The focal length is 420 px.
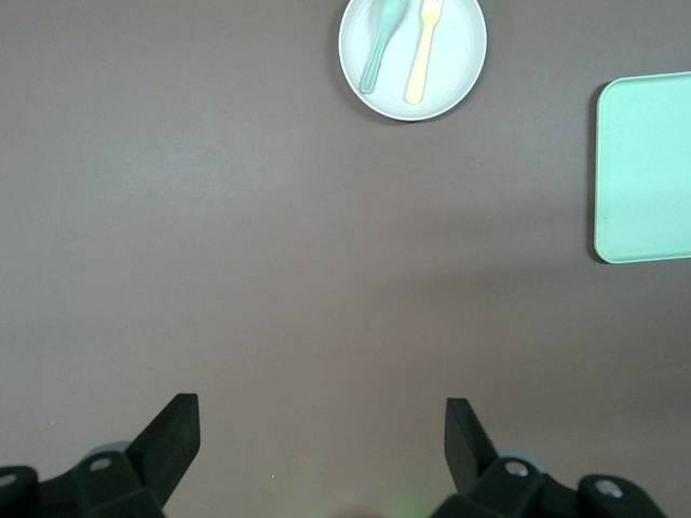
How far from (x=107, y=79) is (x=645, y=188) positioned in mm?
798

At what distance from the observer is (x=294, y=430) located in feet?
2.252

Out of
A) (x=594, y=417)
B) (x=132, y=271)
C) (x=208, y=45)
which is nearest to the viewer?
(x=208, y=45)

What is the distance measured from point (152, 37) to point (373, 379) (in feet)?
1.960

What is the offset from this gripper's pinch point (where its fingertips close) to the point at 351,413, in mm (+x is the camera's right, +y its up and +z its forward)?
(14, -183, 517)

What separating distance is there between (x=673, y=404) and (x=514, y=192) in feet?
1.470

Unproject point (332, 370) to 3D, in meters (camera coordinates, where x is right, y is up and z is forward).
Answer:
(-0.027, -0.171, 0.668)

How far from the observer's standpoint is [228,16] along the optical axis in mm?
573

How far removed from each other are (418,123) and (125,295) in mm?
512

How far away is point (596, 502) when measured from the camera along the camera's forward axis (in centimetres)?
9.1

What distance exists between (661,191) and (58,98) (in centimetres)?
88.9

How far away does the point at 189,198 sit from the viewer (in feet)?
2.024

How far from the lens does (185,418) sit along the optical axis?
137 millimetres

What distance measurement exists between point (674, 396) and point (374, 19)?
2.474 ft

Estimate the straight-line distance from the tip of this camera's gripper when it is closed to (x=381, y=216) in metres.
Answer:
0.483

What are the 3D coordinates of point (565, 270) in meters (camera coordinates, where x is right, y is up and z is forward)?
(0.334, -0.010, 0.642)

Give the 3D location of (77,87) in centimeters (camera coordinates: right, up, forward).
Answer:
(-38.5, 24.9, 58.8)

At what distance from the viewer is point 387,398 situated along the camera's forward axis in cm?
67.7

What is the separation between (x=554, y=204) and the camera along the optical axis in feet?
2.048

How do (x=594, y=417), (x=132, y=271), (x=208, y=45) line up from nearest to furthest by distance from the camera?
(x=208, y=45) → (x=132, y=271) → (x=594, y=417)

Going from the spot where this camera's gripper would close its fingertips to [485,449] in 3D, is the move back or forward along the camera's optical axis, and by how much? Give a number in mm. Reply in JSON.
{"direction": "back", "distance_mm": 48}

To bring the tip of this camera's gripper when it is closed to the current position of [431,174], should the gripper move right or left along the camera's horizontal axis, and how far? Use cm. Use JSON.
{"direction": "right", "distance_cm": 13.1}

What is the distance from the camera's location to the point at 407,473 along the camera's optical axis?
703 mm

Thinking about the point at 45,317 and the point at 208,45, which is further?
the point at 45,317

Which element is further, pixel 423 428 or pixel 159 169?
pixel 423 428

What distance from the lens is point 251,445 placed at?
0.691 m

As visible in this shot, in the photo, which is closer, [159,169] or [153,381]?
[159,169]
